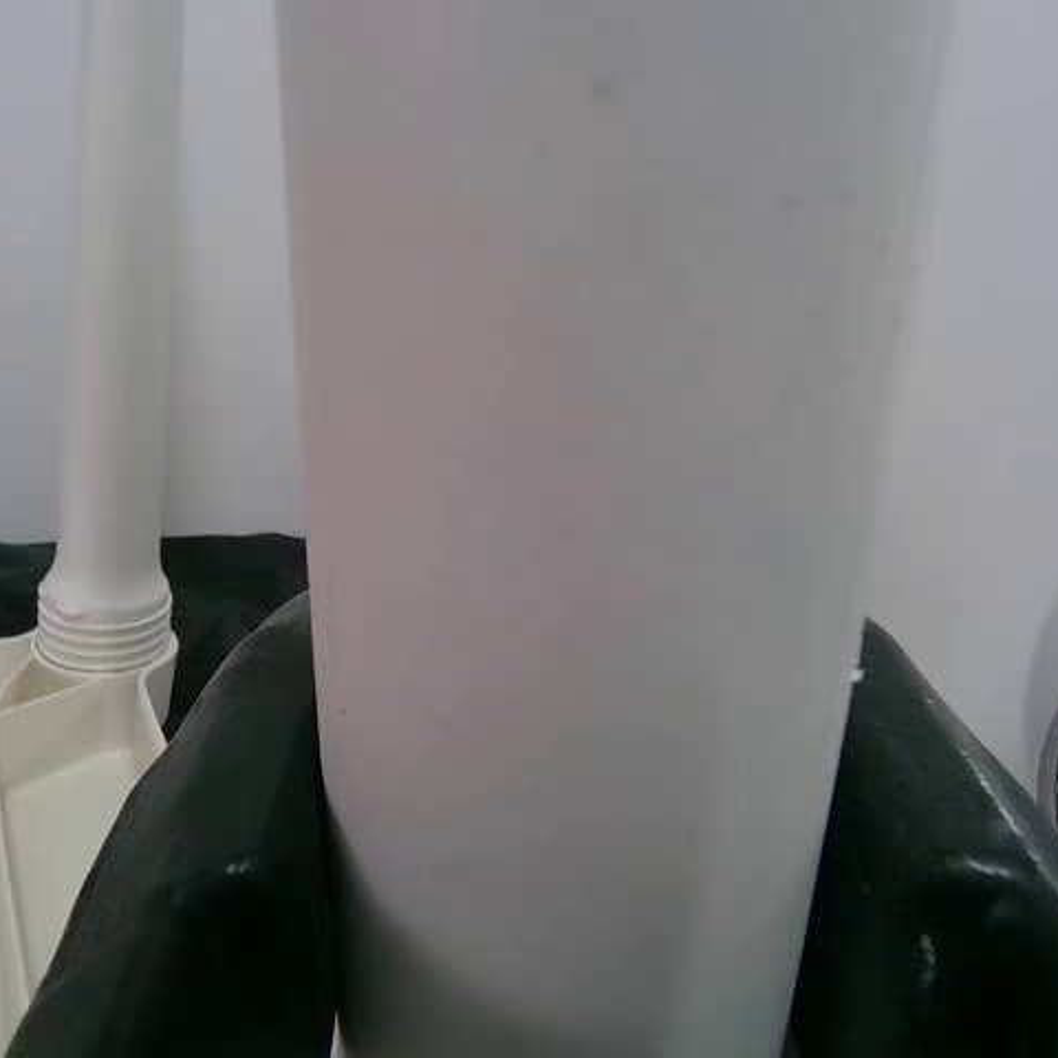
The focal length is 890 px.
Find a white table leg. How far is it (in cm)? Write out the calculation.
Pixel: (607, 508)
Opposite edges: (311, 529), (867, 529)
Span in pixels = 867 - 311 = 556 px
Real span ~ 3.5 cm
Depth = focal length * real span / span in pixels = 890 * 3.5 / 556 = 5.6 cm
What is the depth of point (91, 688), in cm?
40.3
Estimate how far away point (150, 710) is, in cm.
40.6
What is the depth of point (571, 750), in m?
0.054
